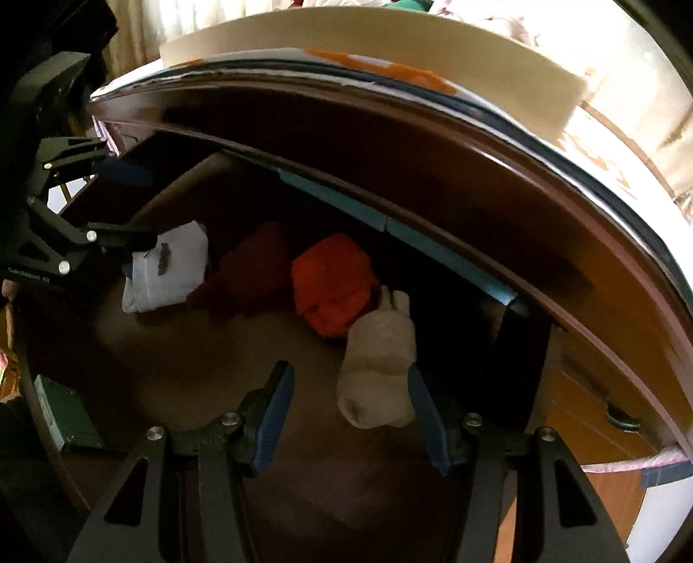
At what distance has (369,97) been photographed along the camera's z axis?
7.1 cm

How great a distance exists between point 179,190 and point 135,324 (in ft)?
0.568

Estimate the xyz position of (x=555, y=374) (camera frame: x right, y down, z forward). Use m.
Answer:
(0.104, 0.039, 0.101)

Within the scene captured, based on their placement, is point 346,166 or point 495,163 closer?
point 495,163

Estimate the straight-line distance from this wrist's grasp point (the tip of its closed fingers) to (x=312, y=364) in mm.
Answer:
53

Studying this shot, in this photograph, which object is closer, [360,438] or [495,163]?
[495,163]

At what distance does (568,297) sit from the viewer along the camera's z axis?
0.081m

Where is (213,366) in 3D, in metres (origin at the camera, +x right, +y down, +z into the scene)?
(-0.097, 0.048, 0.167)

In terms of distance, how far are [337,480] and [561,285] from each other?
162 mm

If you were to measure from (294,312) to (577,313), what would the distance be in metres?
0.176

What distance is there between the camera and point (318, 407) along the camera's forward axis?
162mm

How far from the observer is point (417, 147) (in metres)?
0.074

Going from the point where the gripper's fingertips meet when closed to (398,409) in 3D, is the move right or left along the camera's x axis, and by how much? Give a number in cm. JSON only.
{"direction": "right", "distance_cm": 2.3}

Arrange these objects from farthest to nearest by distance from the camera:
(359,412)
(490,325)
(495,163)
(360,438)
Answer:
(490,325) → (360,438) → (359,412) → (495,163)

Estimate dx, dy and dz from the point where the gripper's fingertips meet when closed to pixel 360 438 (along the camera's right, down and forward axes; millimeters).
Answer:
(6, 53, 24)

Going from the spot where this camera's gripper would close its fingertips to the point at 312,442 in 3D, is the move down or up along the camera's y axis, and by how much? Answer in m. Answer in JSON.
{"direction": "down", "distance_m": 0.055}

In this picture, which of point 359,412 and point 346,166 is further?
point 359,412

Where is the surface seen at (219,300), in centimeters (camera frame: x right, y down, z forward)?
(-9.8, 0.1, 18.4)

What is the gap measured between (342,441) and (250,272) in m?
0.130

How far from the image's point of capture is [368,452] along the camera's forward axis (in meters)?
0.149

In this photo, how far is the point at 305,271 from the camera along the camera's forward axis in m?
0.173

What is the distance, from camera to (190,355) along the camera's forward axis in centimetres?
16.8

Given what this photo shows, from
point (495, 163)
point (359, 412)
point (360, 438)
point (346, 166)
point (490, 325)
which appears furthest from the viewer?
point (490, 325)

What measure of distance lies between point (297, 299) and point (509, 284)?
12.8cm

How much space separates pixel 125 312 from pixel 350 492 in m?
0.226

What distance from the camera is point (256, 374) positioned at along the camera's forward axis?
0.551 feet

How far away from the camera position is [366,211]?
225 mm
